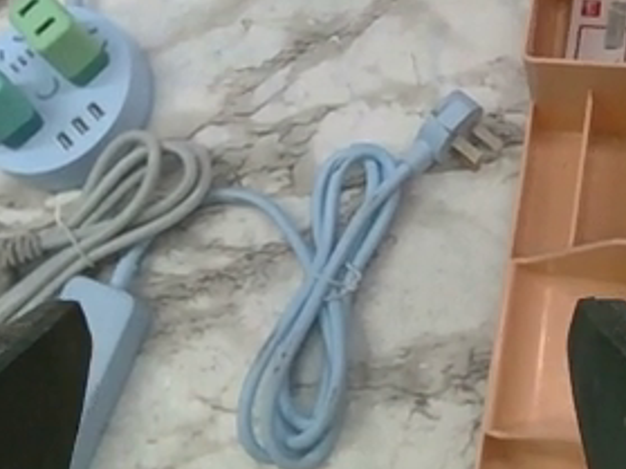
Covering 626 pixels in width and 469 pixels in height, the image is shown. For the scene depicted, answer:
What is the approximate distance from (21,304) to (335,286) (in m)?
0.170

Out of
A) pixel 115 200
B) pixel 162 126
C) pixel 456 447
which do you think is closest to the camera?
pixel 456 447

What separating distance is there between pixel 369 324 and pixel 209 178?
0.119m

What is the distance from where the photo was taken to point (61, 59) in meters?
0.537

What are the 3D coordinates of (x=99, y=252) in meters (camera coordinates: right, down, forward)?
(-0.114, 0.009, 0.532)

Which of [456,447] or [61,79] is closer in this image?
[456,447]

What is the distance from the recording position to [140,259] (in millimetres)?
544

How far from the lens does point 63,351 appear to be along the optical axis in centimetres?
13.8

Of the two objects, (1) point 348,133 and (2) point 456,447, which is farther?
(1) point 348,133

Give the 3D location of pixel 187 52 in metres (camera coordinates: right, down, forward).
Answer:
(-0.075, -0.110, 0.588)

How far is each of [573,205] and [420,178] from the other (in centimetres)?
9.7

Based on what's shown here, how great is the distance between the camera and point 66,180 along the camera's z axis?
22.37 inches

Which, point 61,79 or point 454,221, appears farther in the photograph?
point 61,79

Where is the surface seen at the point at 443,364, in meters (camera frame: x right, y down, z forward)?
(0.066, 0.065, 0.487)

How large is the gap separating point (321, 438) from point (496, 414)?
9.1cm

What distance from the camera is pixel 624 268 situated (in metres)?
0.418

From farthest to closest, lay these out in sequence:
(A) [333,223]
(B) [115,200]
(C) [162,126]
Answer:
(C) [162,126]
(B) [115,200]
(A) [333,223]

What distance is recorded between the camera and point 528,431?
0.428 metres

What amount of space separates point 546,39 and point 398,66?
97mm

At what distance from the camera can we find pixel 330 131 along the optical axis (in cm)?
54.4

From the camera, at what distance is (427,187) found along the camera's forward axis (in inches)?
20.37

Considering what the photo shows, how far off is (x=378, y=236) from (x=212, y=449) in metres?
0.139

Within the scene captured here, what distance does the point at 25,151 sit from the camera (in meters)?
0.563
